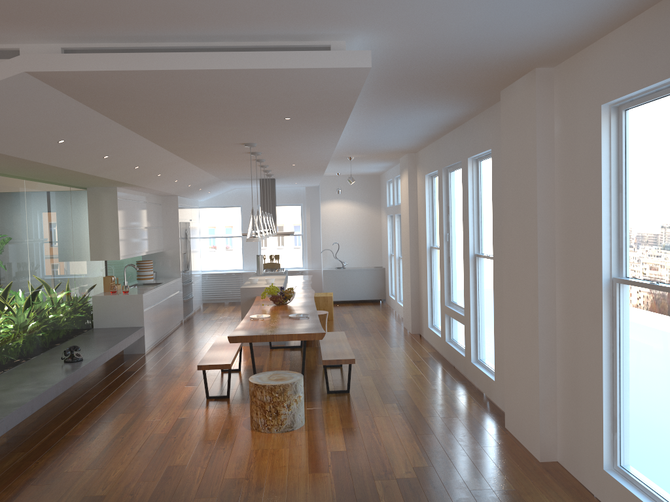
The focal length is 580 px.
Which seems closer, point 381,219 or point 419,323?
point 419,323

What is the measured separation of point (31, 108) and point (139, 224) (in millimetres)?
5370

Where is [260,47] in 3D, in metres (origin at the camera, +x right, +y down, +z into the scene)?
(-0.42, -1.13, 3.22)

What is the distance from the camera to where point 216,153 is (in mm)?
6540

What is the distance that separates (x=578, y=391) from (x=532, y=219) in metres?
1.18

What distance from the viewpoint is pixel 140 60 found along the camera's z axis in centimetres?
302

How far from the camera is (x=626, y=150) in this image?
3.28m

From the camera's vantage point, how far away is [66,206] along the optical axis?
708 cm

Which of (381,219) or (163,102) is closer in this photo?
(163,102)

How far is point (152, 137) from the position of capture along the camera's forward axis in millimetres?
5281

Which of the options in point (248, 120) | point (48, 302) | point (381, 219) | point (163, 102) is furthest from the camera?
point (381, 219)

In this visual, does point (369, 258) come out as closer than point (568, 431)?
No

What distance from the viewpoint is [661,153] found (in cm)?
297

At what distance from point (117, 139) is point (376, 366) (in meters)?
3.79

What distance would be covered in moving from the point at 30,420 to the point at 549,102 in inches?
198

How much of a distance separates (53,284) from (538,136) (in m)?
5.47

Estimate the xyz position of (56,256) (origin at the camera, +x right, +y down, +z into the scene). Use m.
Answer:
(-3.24, 0.06, 6.75)

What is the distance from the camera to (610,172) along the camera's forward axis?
3.33 metres

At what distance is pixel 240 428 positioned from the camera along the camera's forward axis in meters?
4.87

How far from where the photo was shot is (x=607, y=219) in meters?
3.35

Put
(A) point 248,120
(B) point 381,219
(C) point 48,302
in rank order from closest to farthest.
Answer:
(A) point 248,120, (C) point 48,302, (B) point 381,219

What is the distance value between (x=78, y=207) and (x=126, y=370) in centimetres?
220

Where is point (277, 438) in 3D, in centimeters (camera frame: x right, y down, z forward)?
(-46, 149, 462)
